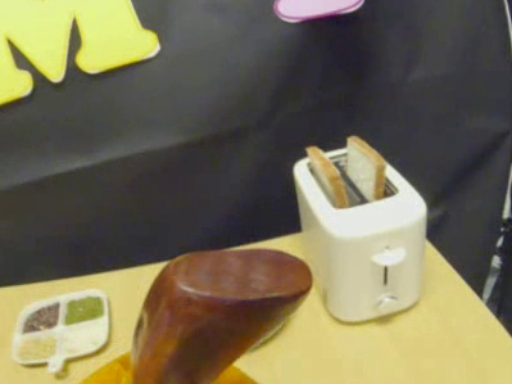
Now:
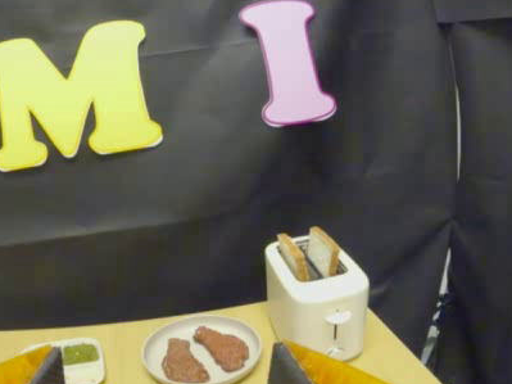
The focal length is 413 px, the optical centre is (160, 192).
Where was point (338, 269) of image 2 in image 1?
[385, 189]
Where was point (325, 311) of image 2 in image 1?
[371, 248]
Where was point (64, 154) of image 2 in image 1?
[51, 79]
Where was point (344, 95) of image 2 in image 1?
out of view
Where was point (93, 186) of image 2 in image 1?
[88, 112]
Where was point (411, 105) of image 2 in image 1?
out of view
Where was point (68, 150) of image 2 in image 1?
[55, 74]
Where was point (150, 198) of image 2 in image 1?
[155, 119]
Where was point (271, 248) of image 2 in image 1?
[300, 166]
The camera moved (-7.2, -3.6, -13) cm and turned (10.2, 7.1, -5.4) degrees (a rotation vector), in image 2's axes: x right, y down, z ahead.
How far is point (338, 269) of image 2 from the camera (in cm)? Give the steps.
In image 1: (385, 189)
Lens distortion: too large to triangulate
Depth: about 60.2 cm
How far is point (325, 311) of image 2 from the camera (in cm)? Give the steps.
In image 1: (371, 248)
Lens distortion: too large to triangulate
Depth: about 52.6 cm
